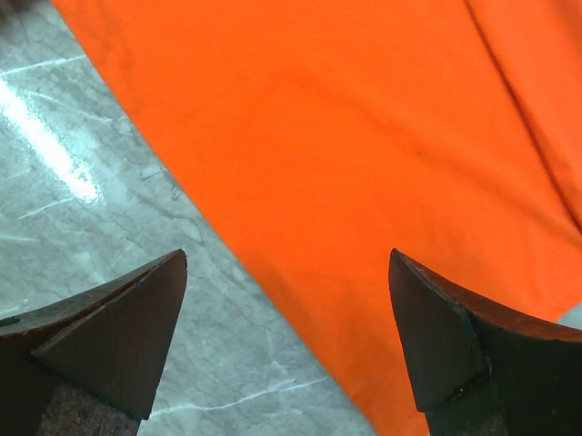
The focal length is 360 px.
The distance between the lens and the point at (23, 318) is 0.080 m.
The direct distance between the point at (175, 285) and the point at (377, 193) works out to 0.147 m.
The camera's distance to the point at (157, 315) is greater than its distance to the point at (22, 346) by 0.058 m.
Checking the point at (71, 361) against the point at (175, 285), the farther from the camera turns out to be the point at (175, 285).
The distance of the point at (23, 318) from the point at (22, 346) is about 0.022 m.
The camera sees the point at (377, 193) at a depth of 0.237 m.
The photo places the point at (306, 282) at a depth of 0.233 m.
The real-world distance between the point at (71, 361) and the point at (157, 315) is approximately 0.045 m.
